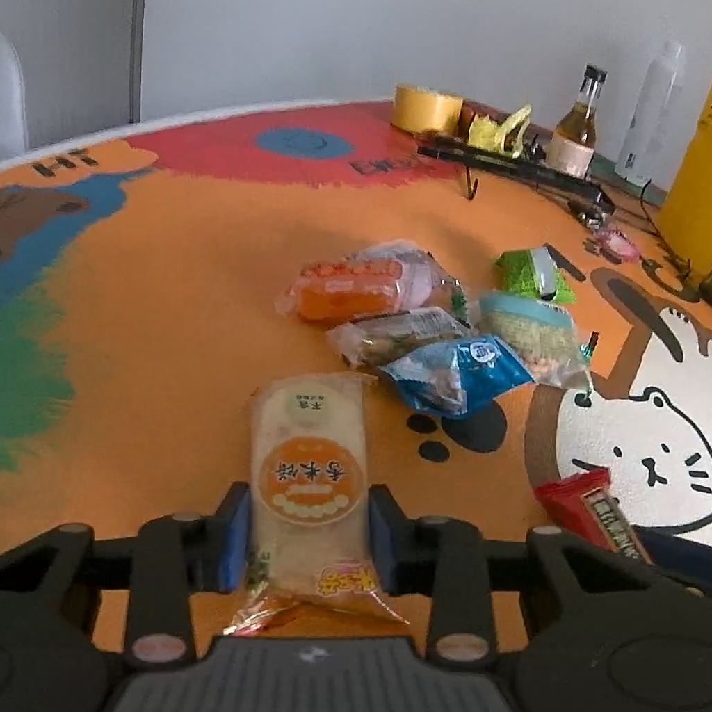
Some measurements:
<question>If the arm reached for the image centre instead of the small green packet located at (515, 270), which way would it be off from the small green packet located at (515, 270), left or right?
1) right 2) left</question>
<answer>2</answer>
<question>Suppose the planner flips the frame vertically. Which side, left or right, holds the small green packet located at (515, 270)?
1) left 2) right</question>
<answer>2</answer>
